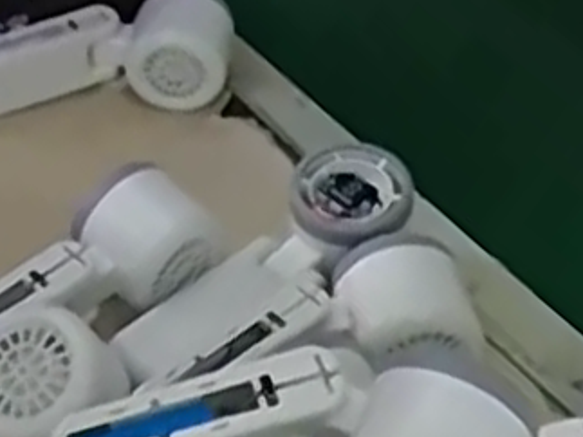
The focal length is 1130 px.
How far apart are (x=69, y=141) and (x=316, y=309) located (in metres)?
0.199

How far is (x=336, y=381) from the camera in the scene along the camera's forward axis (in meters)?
0.396

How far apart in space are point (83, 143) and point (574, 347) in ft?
0.894

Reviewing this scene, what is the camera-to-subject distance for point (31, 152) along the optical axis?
59.6 centimetres

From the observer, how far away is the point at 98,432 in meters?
0.374

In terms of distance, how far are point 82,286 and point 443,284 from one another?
15.4cm

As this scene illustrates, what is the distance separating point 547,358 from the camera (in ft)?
1.735

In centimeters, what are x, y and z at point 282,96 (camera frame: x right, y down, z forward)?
(-0.5, -7.0, 64.9)

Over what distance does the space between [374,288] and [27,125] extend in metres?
0.221

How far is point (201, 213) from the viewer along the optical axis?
0.496 metres

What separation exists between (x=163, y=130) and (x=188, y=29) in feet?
0.207

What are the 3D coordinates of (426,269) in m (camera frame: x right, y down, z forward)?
(0.057, 0.022, 0.493)

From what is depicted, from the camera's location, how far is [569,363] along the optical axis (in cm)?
52.6

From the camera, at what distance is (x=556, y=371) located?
20.72 inches

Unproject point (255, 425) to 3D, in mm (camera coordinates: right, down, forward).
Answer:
(-12, 69, 384)

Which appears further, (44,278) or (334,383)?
(44,278)

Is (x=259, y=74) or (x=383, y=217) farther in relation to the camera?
(x=259, y=74)

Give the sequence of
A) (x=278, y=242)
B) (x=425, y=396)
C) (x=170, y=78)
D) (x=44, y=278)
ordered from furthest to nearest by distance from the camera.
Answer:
(x=170, y=78) → (x=278, y=242) → (x=44, y=278) → (x=425, y=396)

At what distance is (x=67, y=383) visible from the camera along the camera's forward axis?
0.413 m

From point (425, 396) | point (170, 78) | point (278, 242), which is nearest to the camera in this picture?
point (425, 396)

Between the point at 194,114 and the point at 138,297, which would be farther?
the point at 194,114

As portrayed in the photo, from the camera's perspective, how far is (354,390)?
40.1cm
